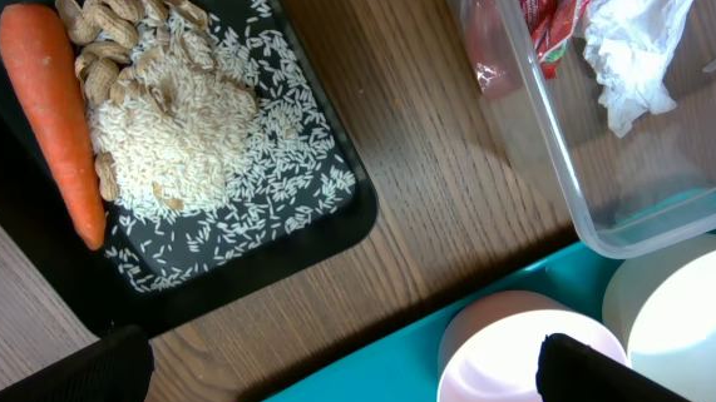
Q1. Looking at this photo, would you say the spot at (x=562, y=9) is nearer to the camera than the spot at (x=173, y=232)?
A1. yes

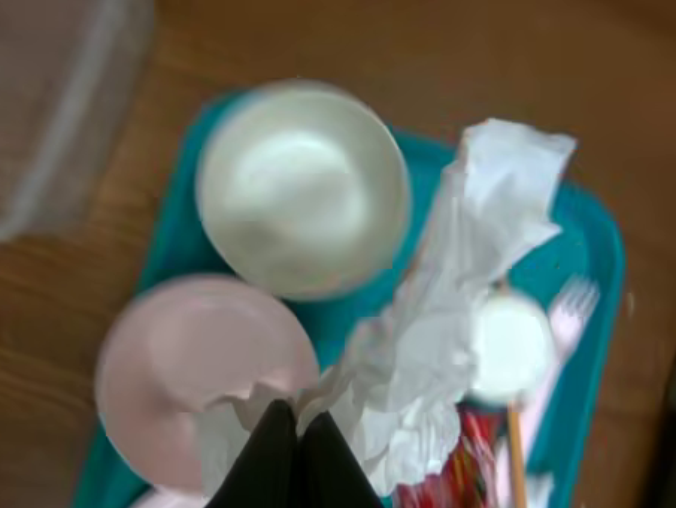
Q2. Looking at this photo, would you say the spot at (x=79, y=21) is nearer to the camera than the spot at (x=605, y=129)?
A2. yes

